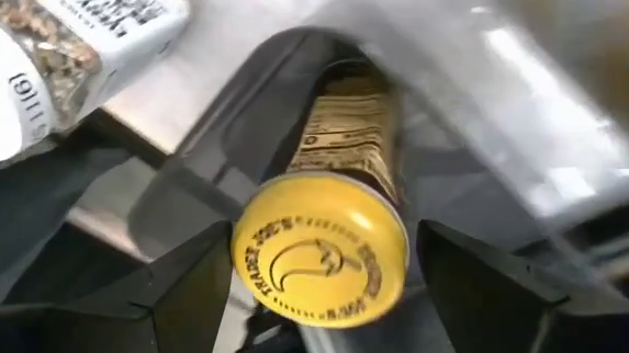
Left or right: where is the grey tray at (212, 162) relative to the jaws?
left
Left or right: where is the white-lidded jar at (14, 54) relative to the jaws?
left
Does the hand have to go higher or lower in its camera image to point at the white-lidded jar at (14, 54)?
up
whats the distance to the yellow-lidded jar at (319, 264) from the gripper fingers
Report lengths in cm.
approximately 1.8 centimetres
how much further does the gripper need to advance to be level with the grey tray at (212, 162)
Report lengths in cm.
approximately 12.6 centimetres
